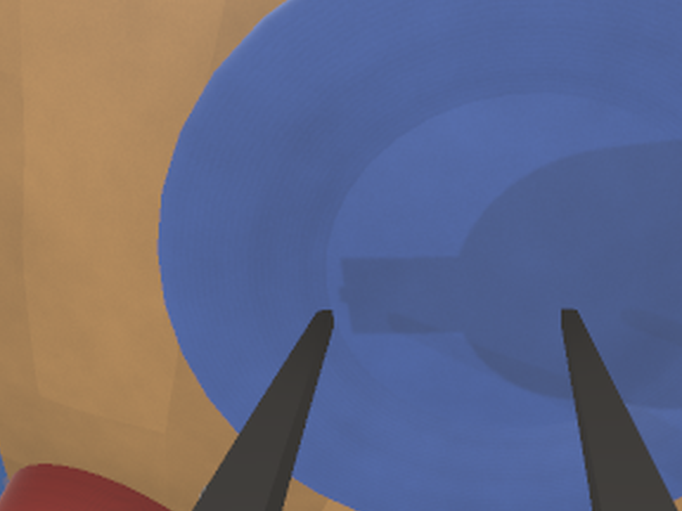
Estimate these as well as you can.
Checking: how far is the spot at pixel (593, 216) from my camera right now (centimetres)? A rough figure will do. ~15 centimetres.
Quick one: the plate at (512, 199) or the spot at pixel (564, 386), which is farther out from the camera? The spot at pixel (564, 386).
The spot at pixel (356, 393) is how far from the camera (centimetres)? A rough figure will do. ~19 centimetres.
Tell me which of the spot at pixel (100, 117) and the spot at pixel (493, 469) is more distant from the lens. The spot at pixel (493, 469).
How far is the spot at pixel (522, 474) from me, looking through this camera (centimetres)? A rough figure will do. ~20 centimetres.
What depth does the camera see the spot at pixel (489, 481) at (centimetres)? A rough figure will do. ~20 centimetres.
